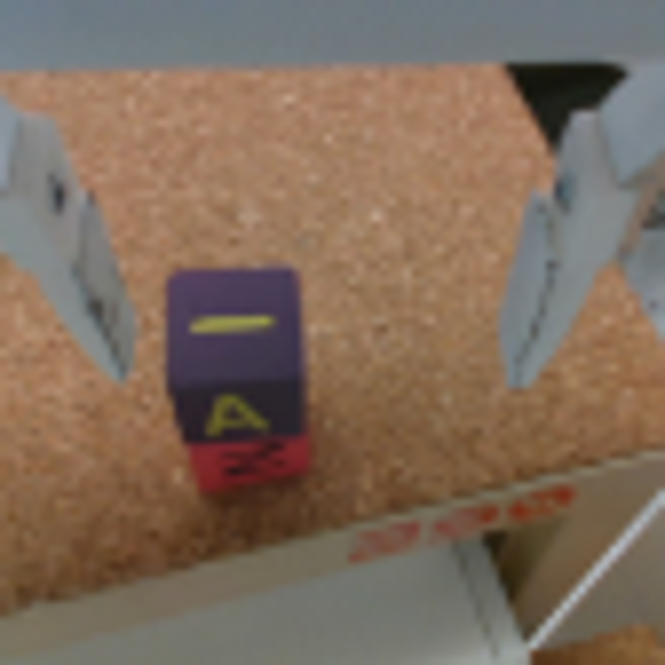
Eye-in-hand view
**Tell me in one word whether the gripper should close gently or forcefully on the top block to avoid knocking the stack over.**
Gently

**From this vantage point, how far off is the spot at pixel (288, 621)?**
0.339 meters

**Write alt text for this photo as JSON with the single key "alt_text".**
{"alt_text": "Open gripper jaws above two stacked lettered blocks on a speckled brown surface"}

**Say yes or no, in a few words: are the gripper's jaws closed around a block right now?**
No, they're open.

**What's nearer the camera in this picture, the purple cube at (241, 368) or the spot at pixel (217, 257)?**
the purple cube at (241, 368)

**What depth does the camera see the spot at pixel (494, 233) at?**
0.319 meters

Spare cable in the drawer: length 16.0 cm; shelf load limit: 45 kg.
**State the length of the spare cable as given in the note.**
16.0 cm

